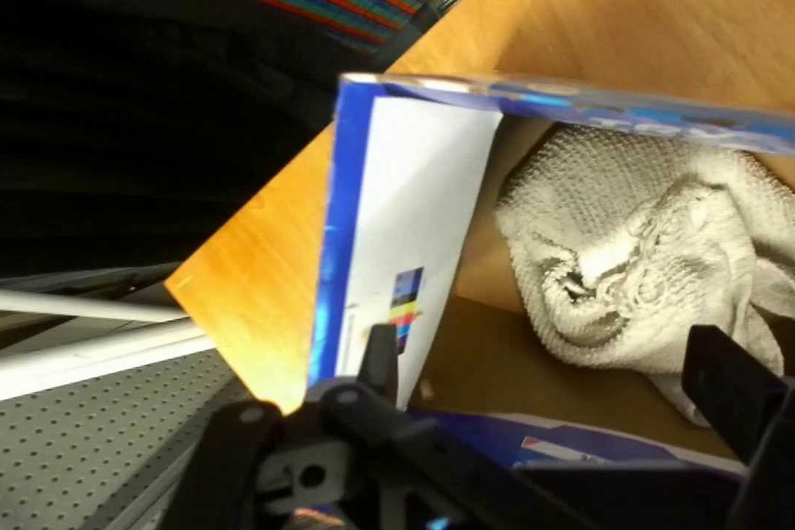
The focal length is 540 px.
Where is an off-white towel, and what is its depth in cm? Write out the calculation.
Position in the image: (665, 241)
Endpoints: (504, 186), (782, 316)
Size in the image = √((782 − 504)² + (316 − 186)²) = 307 px
Real size ≈ 19.4 cm
Depth = focal length × real size ÷ size in the image = 540 × 19.4 ÷ 307 = 34.1 cm
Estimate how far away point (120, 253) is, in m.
0.58
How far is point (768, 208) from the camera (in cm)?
32.6
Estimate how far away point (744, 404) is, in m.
0.13
